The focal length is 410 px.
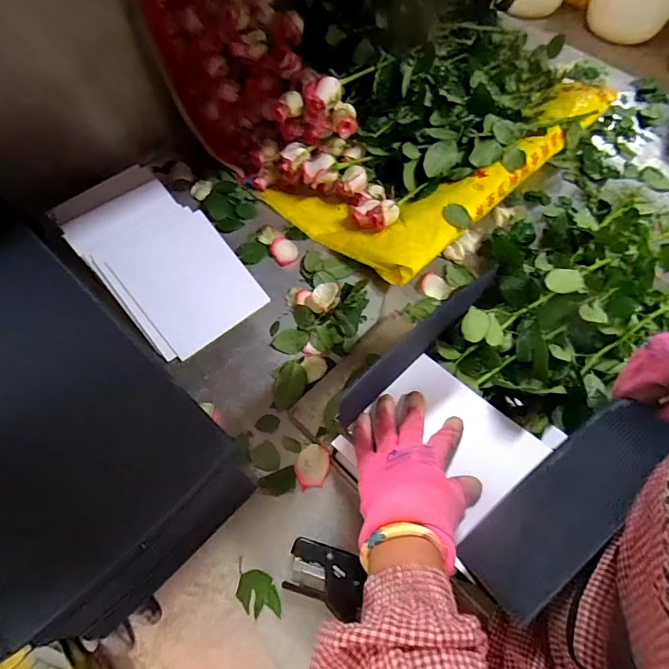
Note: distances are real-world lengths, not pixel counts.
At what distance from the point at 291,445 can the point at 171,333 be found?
23.6cm

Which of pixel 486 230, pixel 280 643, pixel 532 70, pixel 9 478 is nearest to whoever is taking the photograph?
pixel 9 478

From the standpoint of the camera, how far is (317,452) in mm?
522

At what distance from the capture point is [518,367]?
49.7 cm

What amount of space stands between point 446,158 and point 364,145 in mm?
137

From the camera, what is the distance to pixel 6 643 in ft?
1.01

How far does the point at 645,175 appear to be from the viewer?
31.32 inches

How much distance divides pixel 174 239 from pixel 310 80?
1.031 feet

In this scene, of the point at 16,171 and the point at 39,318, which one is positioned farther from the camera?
the point at 16,171

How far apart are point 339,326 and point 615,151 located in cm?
69.2

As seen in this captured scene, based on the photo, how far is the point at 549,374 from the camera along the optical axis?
478 mm

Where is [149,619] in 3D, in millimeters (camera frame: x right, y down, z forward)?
(-193, 297, 433)

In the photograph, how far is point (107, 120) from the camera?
70.8cm

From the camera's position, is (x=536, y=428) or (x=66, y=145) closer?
(x=536, y=428)

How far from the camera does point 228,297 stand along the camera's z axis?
2.043 feet

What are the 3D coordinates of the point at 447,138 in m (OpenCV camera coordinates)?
(0.187, -0.323, 0.685)

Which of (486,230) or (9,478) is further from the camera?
(486,230)

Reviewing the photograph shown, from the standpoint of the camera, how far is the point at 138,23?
0.64m

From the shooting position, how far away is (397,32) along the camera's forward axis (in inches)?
29.84

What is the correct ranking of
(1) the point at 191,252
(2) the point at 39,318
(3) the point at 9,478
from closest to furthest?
(3) the point at 9,478, (2) the point at 39,318, (1) the point at 191,252

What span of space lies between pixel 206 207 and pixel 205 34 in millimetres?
260

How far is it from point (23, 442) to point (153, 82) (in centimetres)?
61.9

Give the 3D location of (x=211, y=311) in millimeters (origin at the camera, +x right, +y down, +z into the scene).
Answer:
(-182, -34, 613)
